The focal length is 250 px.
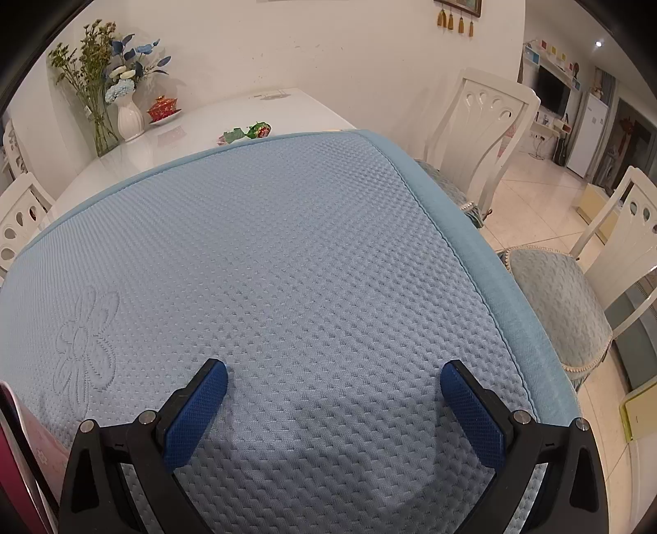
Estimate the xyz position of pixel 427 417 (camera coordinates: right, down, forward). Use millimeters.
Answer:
(42, 55, 94)

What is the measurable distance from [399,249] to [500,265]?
2.82 inches

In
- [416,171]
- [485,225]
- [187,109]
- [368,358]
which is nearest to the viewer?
[368,358]

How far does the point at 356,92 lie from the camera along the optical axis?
2.340ft

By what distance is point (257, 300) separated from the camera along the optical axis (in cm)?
13.1

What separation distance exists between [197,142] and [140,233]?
0.896ft

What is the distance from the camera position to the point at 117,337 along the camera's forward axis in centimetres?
11.5

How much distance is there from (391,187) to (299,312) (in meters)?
0.135

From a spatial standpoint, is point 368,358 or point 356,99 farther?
point 356,99

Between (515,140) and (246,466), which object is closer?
(246,466)

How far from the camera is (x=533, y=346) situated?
106 mm

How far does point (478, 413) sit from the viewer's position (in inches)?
2.75

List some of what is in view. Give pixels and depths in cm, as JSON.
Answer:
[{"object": "mat", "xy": [287, 246], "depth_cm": 15.4}]

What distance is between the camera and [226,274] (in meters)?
0.142

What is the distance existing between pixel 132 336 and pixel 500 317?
0.712ft

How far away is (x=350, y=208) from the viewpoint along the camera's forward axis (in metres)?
0.176

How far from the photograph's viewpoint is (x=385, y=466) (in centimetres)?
8.2

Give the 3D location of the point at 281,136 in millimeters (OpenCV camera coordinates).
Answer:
(-61, -191, 268)
